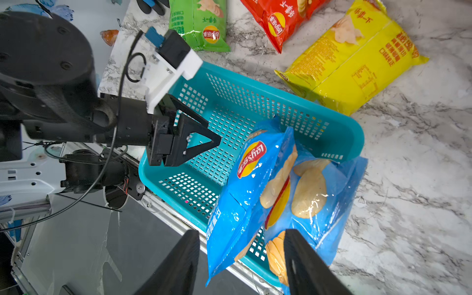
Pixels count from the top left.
Input: As a diptych made by cutting this image in two, which panel omits the yellow bag at <366, 51>, right or left?
Output: left
Input: If you faced the camera, which of your ears, right or left, would be farther from the yellow bag at <366, 51>?
Output: right
